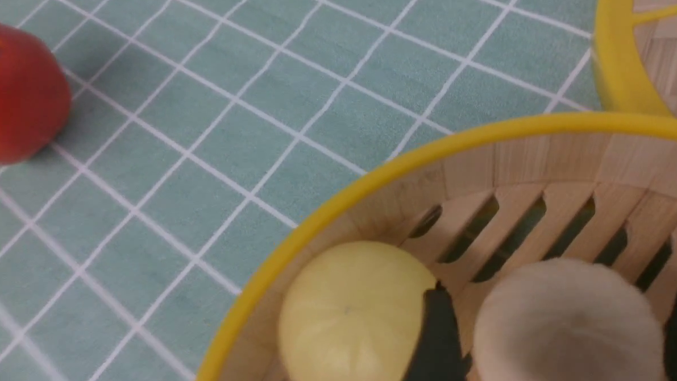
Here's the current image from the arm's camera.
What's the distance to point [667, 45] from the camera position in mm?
198
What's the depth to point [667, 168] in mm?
159
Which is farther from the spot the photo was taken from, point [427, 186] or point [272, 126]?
point [272, 126]
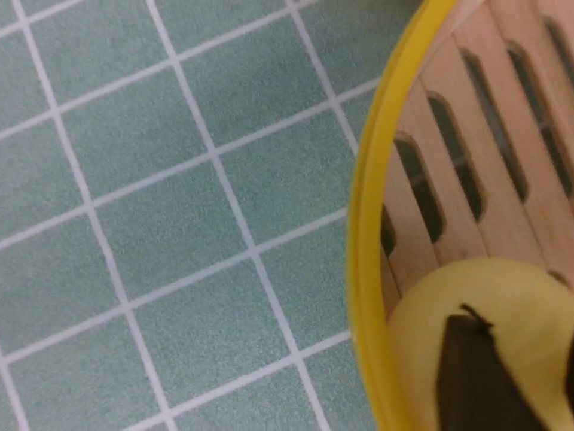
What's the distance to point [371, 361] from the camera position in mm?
122
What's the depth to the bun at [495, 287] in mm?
129
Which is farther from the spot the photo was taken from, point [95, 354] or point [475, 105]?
point [95, 354]
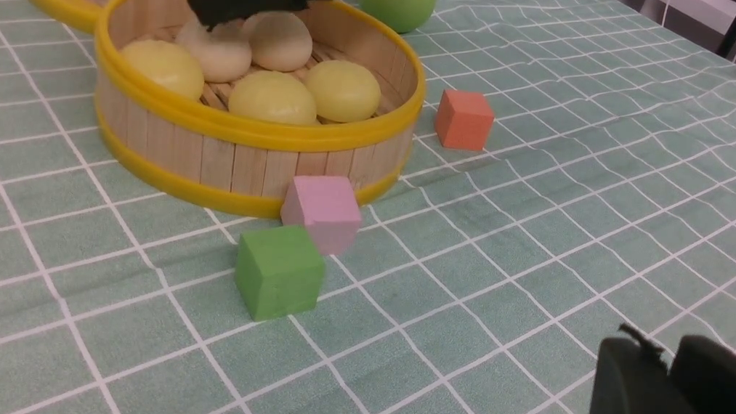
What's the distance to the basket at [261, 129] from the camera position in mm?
373
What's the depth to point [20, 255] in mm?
345
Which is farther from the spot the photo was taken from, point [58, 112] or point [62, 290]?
point [58, 112]
